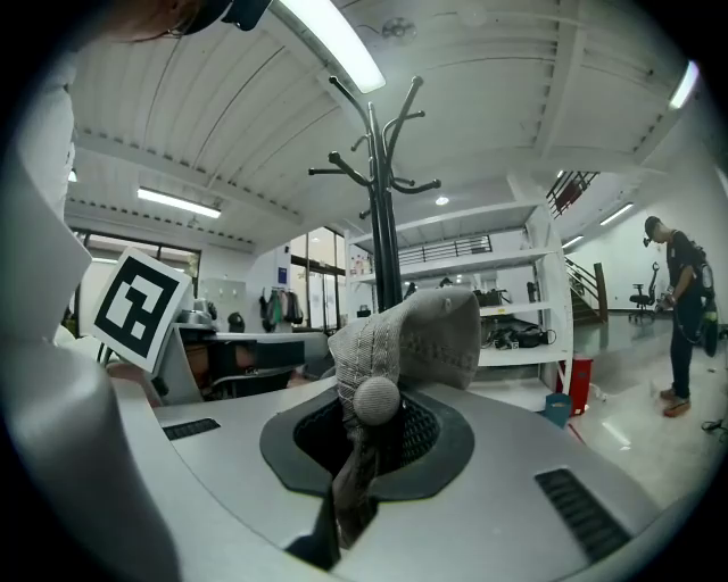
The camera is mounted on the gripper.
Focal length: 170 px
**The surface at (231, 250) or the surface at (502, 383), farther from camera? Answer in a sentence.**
Of the pair the surface at (231, 250) and the surface at (502, 383), the one farther out is the surface at (231, 250).

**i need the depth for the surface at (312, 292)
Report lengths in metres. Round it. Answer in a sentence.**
The depth of the surface at (312, 292) is 5.2 m.

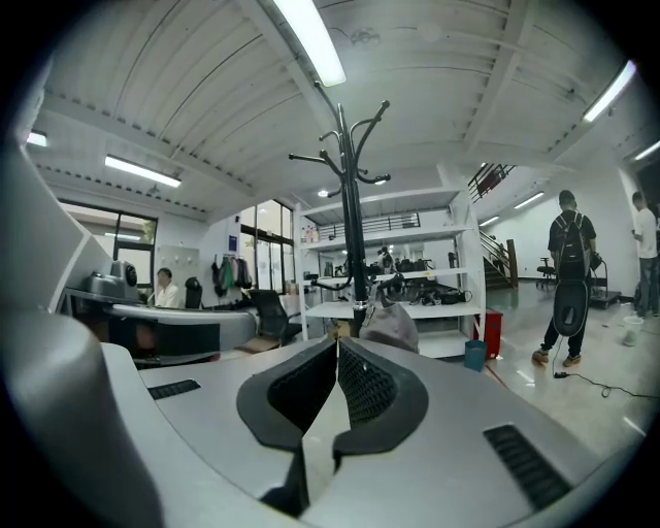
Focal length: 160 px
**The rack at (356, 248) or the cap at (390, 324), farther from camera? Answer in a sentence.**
Of the pair the rack at (356, 248) and the cap at (390, 324), the one farther out is the rack.

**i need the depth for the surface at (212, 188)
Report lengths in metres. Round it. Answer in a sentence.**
The depth of the surface at (212, 188) is 2.3 m.

